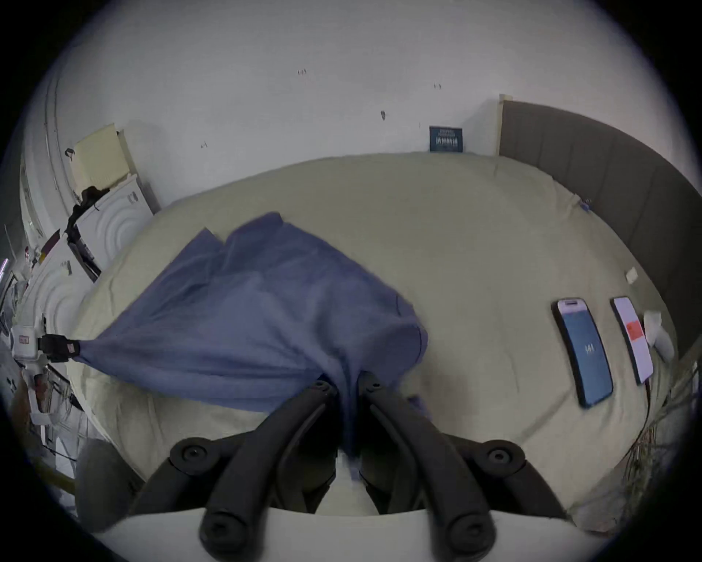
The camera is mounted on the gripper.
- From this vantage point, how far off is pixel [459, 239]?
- Depth: 29.8 centimetres.
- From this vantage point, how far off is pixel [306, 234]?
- Its depth is about 31.9 centimetres.
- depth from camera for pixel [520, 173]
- Around 47.8 centimetres.
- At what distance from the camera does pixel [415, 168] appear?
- About 58.1 centimetres.
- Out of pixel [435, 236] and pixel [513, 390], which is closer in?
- Going with pixel [513, 390].
